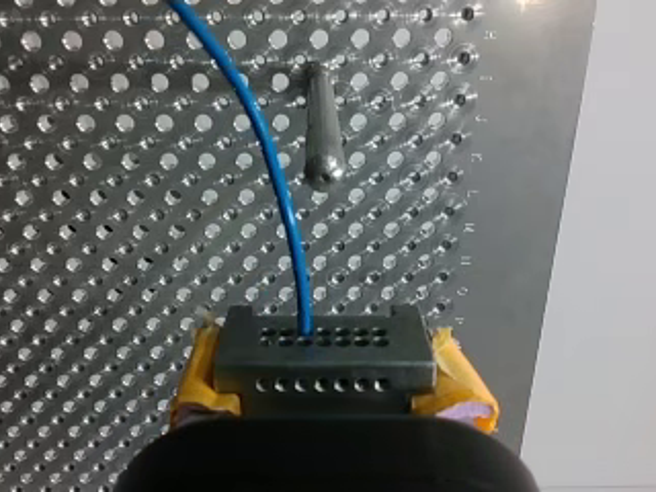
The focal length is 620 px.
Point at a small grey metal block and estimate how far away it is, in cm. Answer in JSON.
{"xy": [353, 370], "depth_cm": 11.4}
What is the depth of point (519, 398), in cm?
39.3
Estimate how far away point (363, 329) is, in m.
0.125
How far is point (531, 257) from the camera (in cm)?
35.1
